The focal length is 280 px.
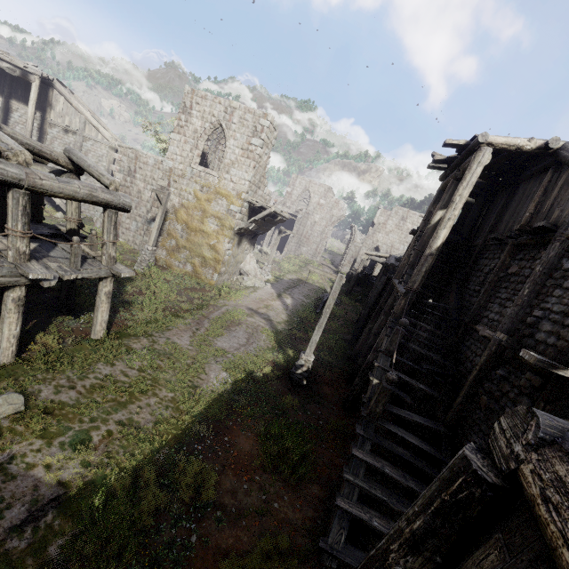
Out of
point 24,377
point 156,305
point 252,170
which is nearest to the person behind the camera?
point 24,377

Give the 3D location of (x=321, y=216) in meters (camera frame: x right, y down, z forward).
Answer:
(5.29, -9.76, 40.81)

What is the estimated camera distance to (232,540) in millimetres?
5488

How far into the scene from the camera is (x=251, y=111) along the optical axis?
17312mm

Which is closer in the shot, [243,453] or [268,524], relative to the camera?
[268,524]

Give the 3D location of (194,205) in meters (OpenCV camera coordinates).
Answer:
(-5.95, -5.19, 18.75)

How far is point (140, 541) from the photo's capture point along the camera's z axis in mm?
4957

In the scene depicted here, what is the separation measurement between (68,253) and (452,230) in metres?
17.4

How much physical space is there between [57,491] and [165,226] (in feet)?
54.7

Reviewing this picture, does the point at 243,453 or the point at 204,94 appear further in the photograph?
the point at 204,94

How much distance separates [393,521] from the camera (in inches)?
268

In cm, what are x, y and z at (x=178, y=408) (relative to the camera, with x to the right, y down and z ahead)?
(-300, 350, 802)

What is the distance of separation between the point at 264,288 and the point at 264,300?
2.42 metres

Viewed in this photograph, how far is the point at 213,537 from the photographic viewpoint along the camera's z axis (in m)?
5.43

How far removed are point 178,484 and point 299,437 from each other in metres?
3.58

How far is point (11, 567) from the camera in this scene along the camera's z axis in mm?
4066

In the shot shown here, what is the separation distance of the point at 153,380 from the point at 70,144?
25.4 meters

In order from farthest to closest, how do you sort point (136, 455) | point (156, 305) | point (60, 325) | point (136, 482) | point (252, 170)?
point (252, 170), point (156, 305), point (60, 325), point (136, 455), point (136, 482)

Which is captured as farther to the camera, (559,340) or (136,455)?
(136,455)

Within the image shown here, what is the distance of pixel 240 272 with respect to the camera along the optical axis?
23.6 metres

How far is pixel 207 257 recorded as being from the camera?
1898cm

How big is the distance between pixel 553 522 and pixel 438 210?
11.9m

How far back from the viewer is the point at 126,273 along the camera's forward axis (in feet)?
30.3
